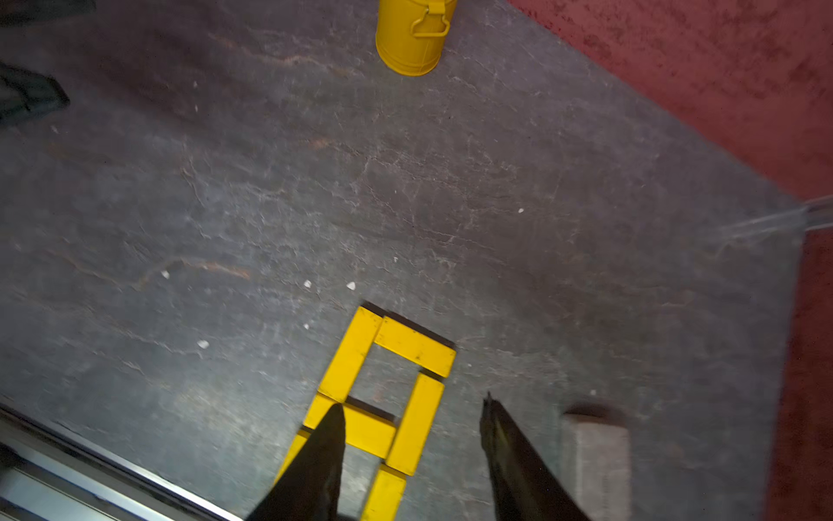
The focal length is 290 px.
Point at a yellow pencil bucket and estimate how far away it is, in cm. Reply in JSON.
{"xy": [414, 22], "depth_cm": 32.7}
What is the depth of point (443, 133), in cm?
39.8
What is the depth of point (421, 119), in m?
0.396
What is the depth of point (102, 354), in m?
0.286
